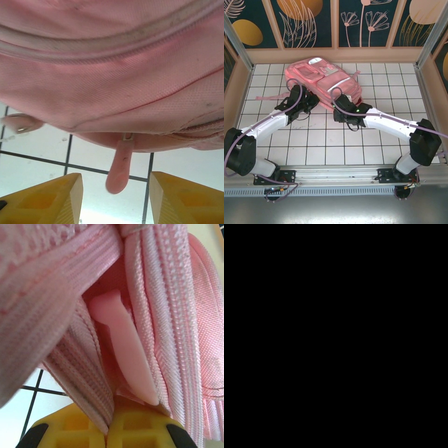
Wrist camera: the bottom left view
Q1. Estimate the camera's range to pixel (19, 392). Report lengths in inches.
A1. 7.7

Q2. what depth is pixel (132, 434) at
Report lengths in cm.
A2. 5.9

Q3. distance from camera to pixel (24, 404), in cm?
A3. 19.9

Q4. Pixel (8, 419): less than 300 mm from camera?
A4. Yes.

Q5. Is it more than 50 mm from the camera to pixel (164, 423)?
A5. Yes.

